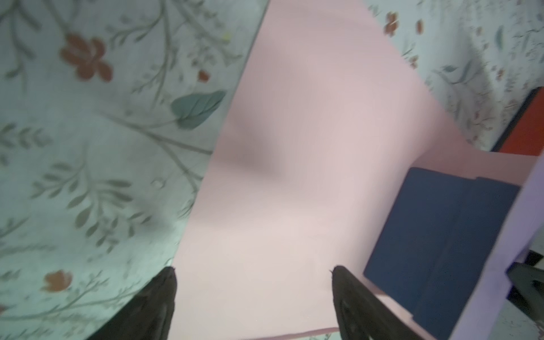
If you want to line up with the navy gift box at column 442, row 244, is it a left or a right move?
Right.
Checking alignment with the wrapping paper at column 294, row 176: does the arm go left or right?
Right.
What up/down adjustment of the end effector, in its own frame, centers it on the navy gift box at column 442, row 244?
Down 43 mm.
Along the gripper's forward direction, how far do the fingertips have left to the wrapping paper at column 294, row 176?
Approx. 62 mm.
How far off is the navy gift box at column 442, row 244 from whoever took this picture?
Approx. 166 mm.
